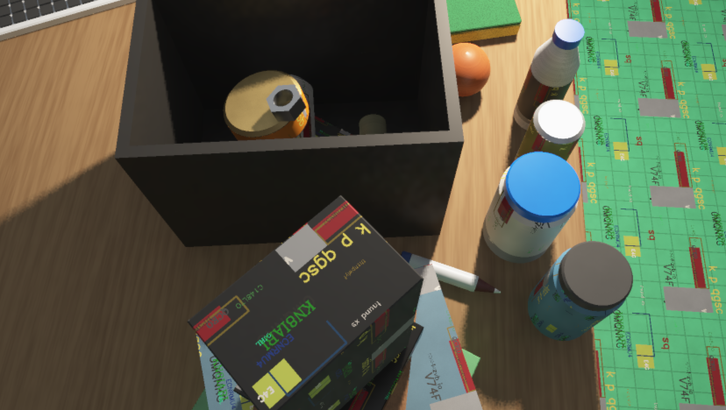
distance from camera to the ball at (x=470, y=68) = 756mm.
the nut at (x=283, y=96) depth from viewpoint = 622mm.
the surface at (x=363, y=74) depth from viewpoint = 752mm.
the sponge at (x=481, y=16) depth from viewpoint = 832mm.
